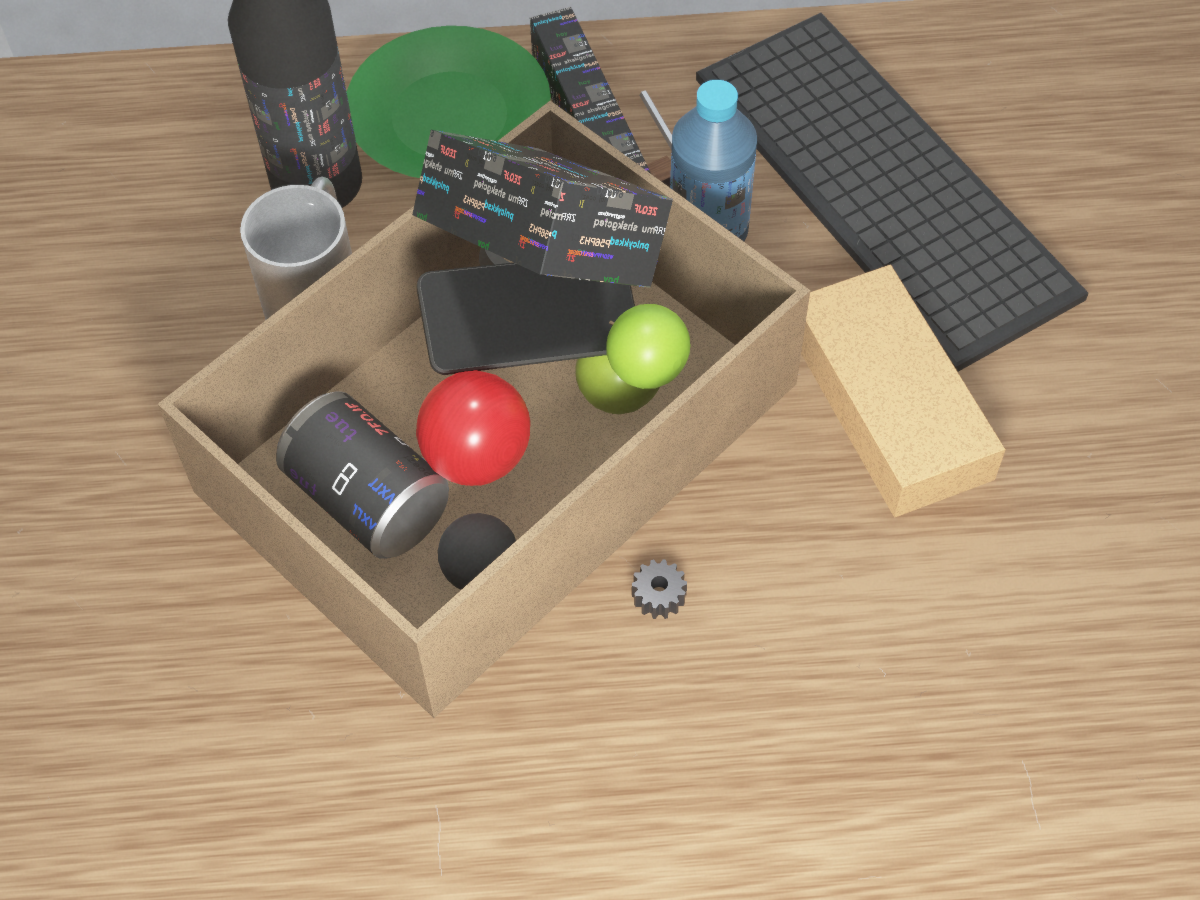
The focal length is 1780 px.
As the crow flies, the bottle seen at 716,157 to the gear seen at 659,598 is 0.3 meters.
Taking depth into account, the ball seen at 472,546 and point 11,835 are 0.4 meters apart.
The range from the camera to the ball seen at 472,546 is 1.2 meters.
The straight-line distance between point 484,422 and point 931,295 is 0.4 meters.
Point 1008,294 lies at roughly 1.4 meters from the camera.
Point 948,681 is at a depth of 1.2 meters.
